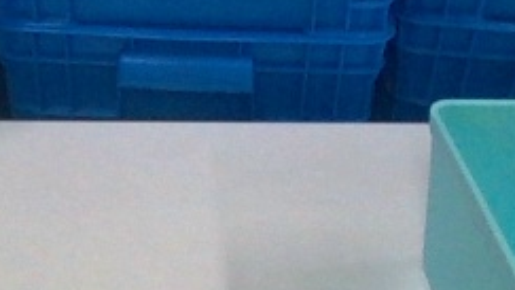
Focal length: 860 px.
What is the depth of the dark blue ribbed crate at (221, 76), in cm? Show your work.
True size ≈ 29.1 cm
Opposite edges: (5, 68), (374, 82)
Size in the image = sqrt((374 - 5)^2 + (82 - 68)^2) = 369 px
Depth = focal length * true size / size in the image = 860 * 29.1 / 369 = 67.8 cm
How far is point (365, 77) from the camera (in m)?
0.670
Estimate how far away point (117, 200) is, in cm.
55.1
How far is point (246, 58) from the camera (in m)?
0.659
